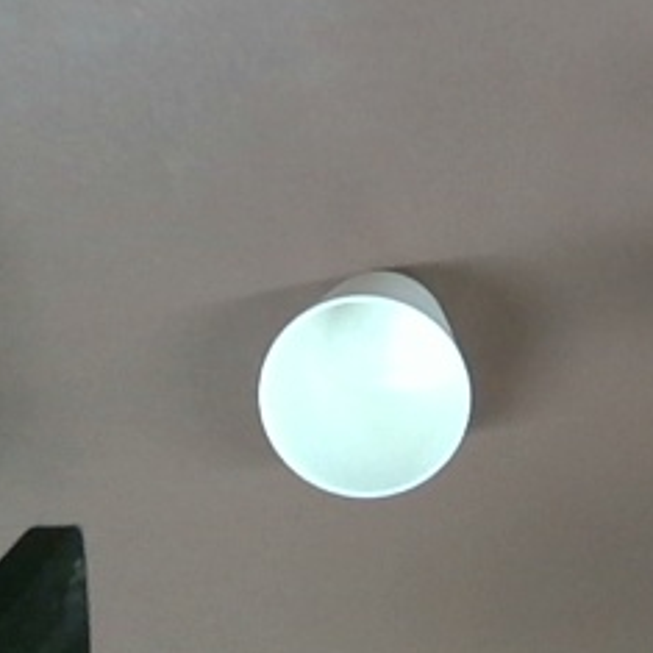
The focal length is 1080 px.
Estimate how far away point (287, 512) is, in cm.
48.4
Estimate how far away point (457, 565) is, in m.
0.489
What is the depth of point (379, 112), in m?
0.458
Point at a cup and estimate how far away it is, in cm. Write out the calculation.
Location: (365, 398)
Endpoints: (271, 438), (458, 345)
Size in pixels = √((458 - 271)² + (438 - 345)²) = 209 px
Physical size ≈ 7.5 cm
Distance from the camera = focal length × physical size / size in pixels = 1080 × 7.5 / 209 = 38.8 cm
